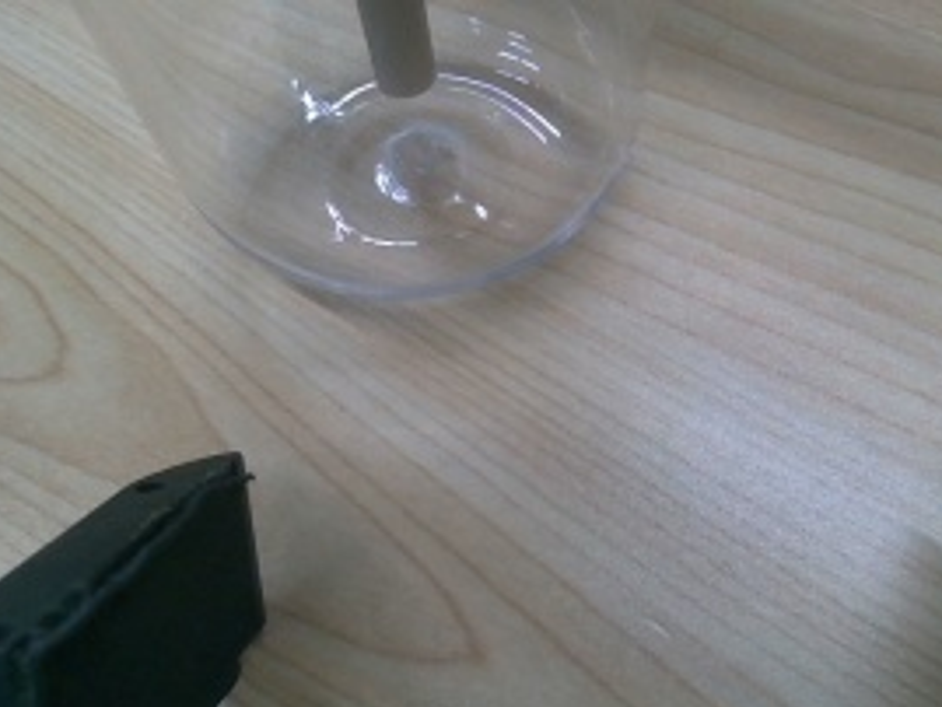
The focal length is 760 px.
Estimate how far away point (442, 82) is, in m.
0.14
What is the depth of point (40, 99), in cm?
14.0
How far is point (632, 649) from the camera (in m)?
0.10
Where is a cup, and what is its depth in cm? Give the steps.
Pixel: (393, 134)
Opposite edges: (162, 150), (628, 150)
Apparent span = 628 - 162 = 466 px
Real span ≈ 8.3 cm
Distance = focal length · real span / apparent span = 760 · 8.3 / 466 = 13.5 cm
